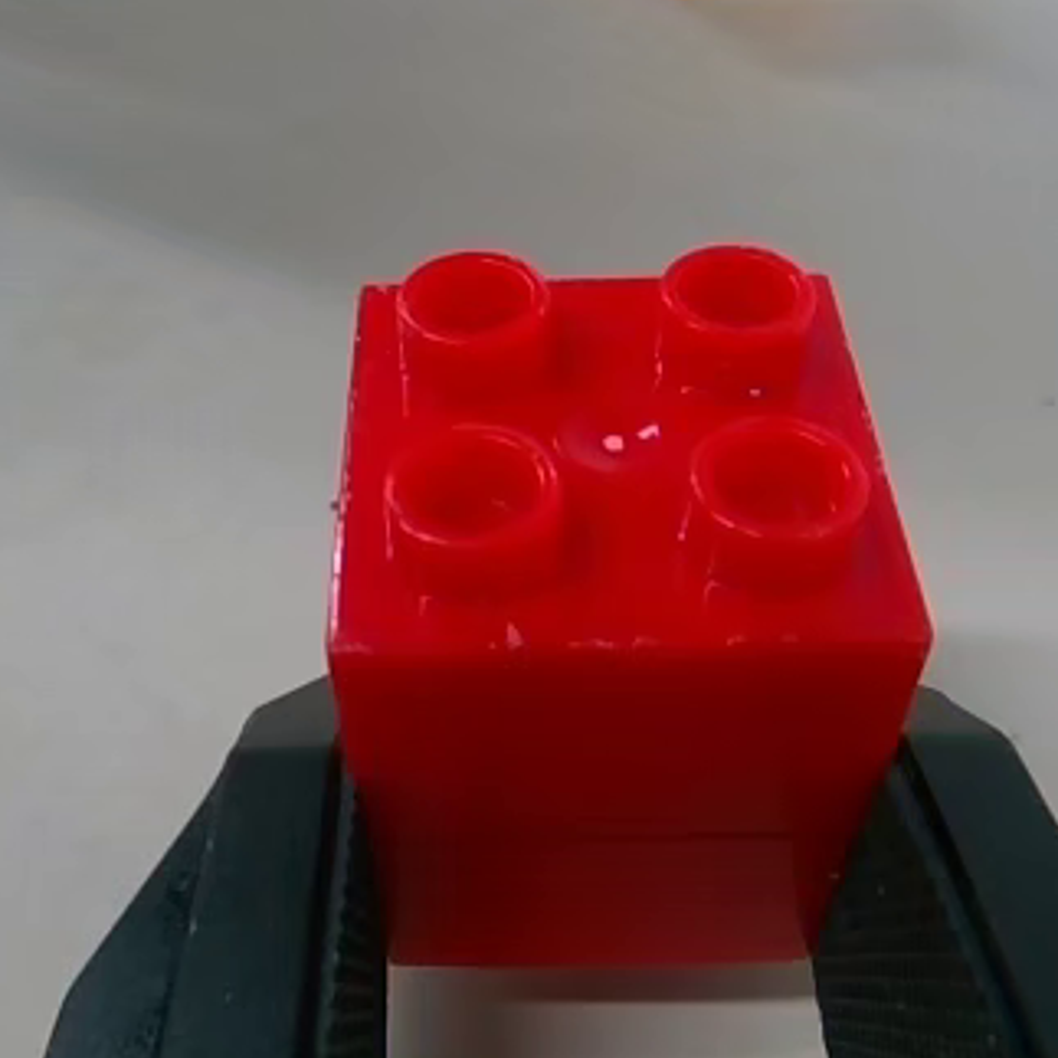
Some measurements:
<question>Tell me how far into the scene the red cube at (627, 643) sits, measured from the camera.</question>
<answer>approximately 6.8 centimeters</answer>
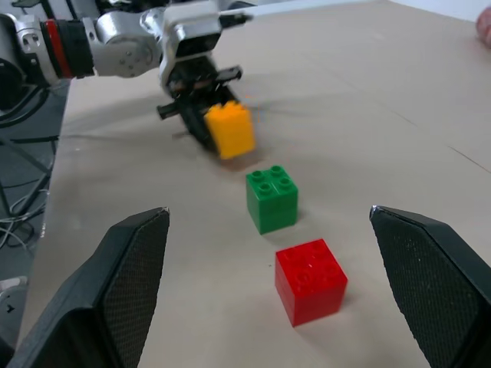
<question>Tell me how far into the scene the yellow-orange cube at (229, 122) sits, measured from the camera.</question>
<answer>approximately 25.6 centimeters</answer>
